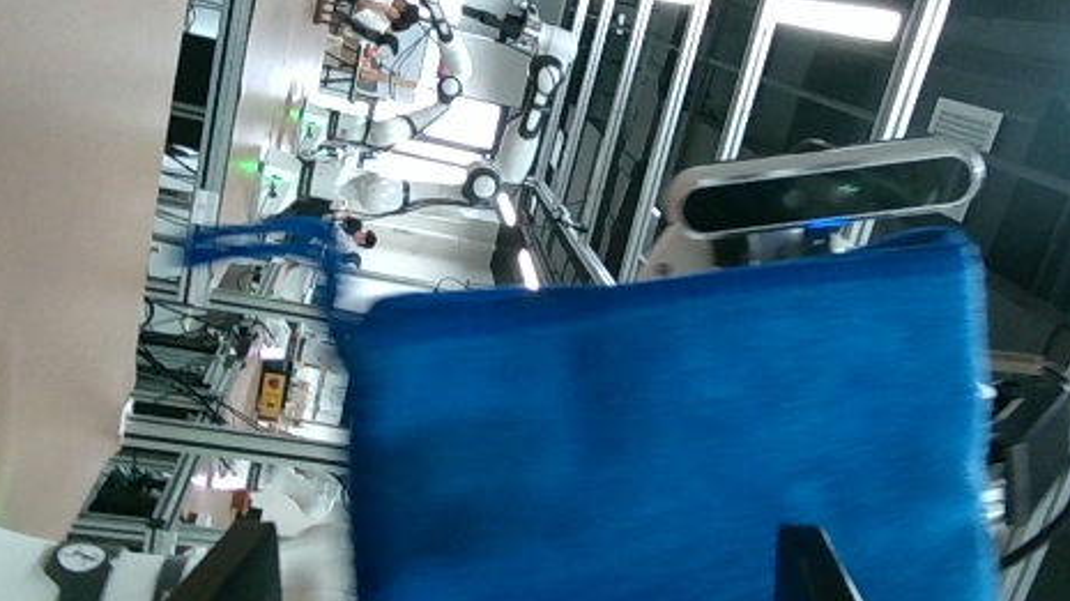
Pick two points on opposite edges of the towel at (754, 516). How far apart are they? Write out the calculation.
True size ≈ 11.8 cm
Edge pixels: (357, 567), (980, 488)
Size in pixels = sqrt((980 - 357)^2 + (567 - 488)^2) = 628 px
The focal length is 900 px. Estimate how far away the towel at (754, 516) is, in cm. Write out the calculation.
Depth = focal length * true size / size in pixels = 900 * 11.8 / 628 = 16.9 cm
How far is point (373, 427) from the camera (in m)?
0.150
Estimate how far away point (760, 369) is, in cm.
16.6
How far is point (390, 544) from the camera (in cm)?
15.0
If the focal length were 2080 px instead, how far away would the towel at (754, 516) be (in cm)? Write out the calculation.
Depth = focal length * true size / size in pixels = 2080 * 11.8 / 628 = 39.1 cm
